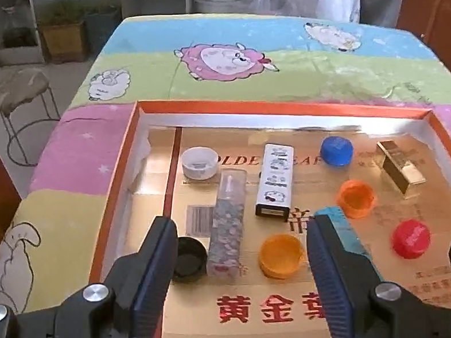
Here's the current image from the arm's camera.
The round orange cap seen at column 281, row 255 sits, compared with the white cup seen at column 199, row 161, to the right in the photo.
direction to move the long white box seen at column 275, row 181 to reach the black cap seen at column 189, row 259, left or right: left
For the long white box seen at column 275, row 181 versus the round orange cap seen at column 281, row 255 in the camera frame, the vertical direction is up.
